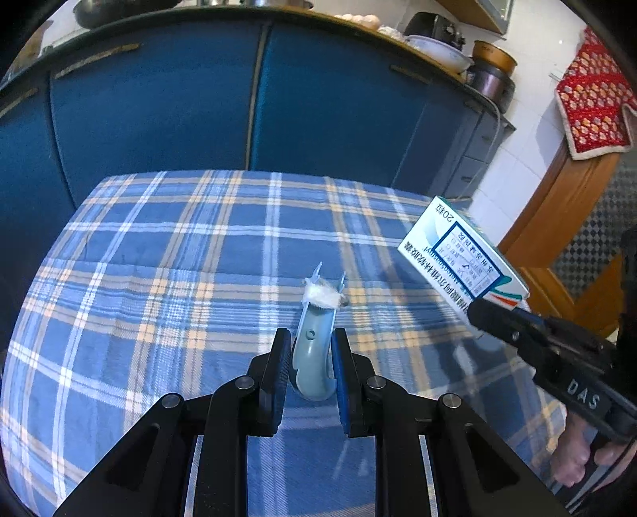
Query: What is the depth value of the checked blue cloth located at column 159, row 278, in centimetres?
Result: It's 16.1 cm away.
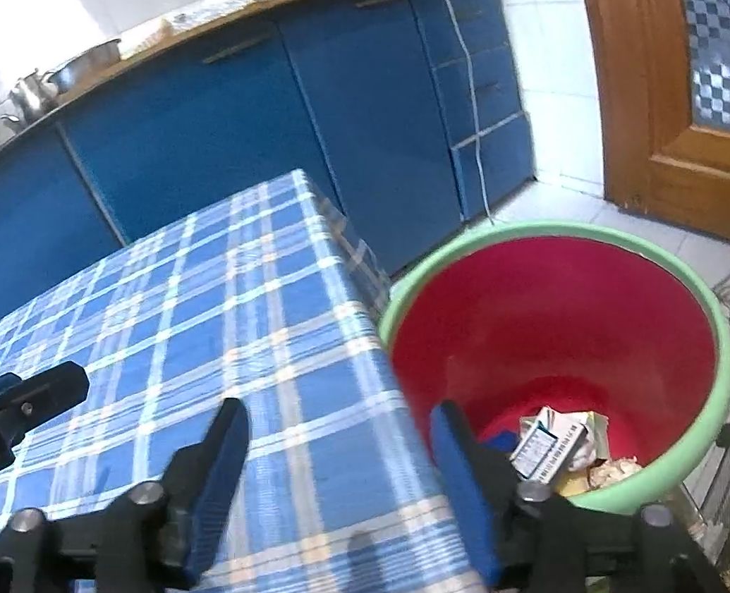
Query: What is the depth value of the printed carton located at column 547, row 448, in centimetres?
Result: It's 35.6 cm away.
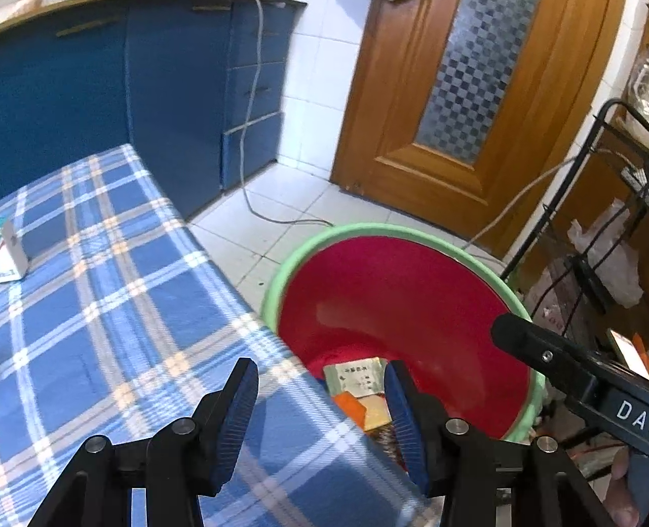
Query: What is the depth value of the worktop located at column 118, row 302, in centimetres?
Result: It's 17.3 cm away.
